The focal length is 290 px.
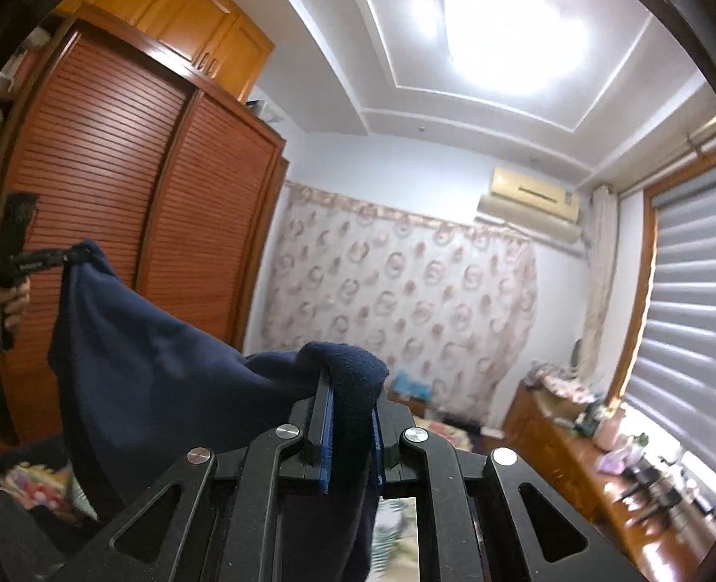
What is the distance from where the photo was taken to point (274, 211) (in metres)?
2.454

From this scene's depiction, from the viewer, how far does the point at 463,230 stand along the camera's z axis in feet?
7.180

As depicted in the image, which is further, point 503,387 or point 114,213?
point 503,387

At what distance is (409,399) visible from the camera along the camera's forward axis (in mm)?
2071

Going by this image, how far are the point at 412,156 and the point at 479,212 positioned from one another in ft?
2.441

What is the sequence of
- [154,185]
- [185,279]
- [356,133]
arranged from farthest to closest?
[356,133] → [185,279] → [154,185]

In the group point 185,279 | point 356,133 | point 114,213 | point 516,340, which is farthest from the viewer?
point 356,133

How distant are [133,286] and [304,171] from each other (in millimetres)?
1986

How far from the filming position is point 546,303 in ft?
6.570

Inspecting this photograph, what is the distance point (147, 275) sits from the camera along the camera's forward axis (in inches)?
37.84

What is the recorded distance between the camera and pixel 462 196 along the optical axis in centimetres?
218.0

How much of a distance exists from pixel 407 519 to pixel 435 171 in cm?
236.9

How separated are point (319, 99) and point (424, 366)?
2.312 metres

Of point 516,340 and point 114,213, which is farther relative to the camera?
point 516,340

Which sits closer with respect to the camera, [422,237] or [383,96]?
[383,96]

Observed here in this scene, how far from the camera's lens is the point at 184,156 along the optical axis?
95.5cm

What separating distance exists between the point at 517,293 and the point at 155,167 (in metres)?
2.433

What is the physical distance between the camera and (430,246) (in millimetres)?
2263

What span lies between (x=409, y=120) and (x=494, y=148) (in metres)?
0.723

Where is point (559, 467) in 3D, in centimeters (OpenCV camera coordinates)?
(103.9, 88.1, 100.0)

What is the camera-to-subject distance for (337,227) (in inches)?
96.38

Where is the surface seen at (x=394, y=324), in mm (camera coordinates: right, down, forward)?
(301, 272, 2343)

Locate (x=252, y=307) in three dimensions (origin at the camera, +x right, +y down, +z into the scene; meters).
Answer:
(-1.008, 0.152, 2.660)
